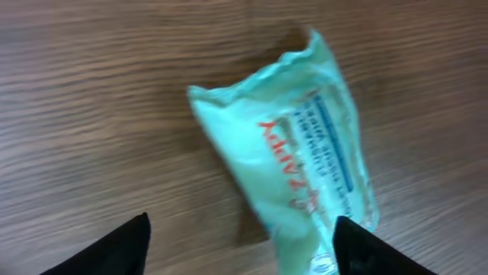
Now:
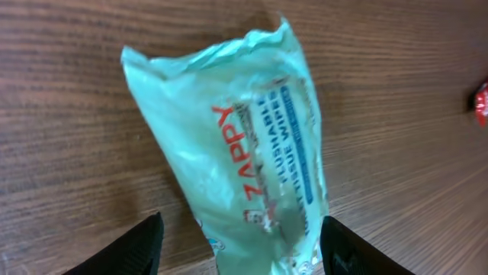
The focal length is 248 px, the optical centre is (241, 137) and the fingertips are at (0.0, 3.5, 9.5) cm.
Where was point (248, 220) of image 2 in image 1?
[295, 207]
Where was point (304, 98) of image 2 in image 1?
[338, 101]
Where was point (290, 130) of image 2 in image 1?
[326, 131]
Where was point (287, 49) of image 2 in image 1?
[318, 60]
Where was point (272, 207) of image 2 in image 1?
[314, 196]
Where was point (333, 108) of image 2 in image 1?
[373, 102]
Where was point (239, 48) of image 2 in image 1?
[276, 69]
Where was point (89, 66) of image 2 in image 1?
[167, 99]
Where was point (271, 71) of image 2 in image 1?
[304, 85]
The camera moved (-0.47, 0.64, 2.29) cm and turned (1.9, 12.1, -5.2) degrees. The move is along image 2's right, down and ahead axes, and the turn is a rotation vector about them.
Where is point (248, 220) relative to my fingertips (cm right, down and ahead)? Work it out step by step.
Match in image 1: (295, 207)
Lens distortion: small
Corrected for the turn = (295, 207) rotated by (-1.9, -12.1, 5.2) degrees = (235, 217)
Shift in x = 235 - 248 = -13 px
Pixels from centre = 235 - 241 = -6 px
Depth = (focal length × move right - pixels from centre × move ahead) / shift = (248 × (-0.47) - (-6) × 2.29) / (-13) = (-116.56 - (-13.74)) / (-13) = -102.82 / (-13) = 7.9 cm
Right of the camera = (x - centre x) × depth / focal length = (248 - 241) × 7.9 / 248 = 0.2 cm
Down from the camera = (y - centre y) × depth / focal length = (220 - 137) × 7.9 / 248 = 2.6 cm
From the fingertips = (right, down, depth) - fingertips = (0.2, 2.6, 7.9) - (0.0, 3.5, 9.5) = (0.2, -0.9, -1.6) cm
Between the fingers? maybe
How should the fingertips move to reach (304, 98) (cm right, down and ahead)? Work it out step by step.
Match in image 1: (338, 101)
Lens distortion: small
Corrected for the turn = (338, 101) rotated by (-1.9, -12.1, 5.2) degrees = (284, 117)
Shift in x = 284 - 304 = -20 px
Pixels from centre = 284 - 241 = 43 px
Depth = (focal length × move right - pixels from centre × move ahead) / shift = (248 × (-0.47) - 43 × 2.29) / (-20) = (-116.56 - 98.47) / (-20) = -215.03 / (-20) = 10.8 cm
Right of the camera = (x - centre x) × depth / focal length = (304 - 241) × 10.8 / 248 = 2.7 cm
Down from the camera = (y - centre y) × depth / focal length = (98 - 137) × 10.8 / 248 = -1.7 cm
From the fingertips = (right, down, depth) - fingertips = (2.7, -1.7, 10.8) - (0.0, 3.5, 9.5) = (2.7, -5.2, 1.3) cm
Between the fingers? no
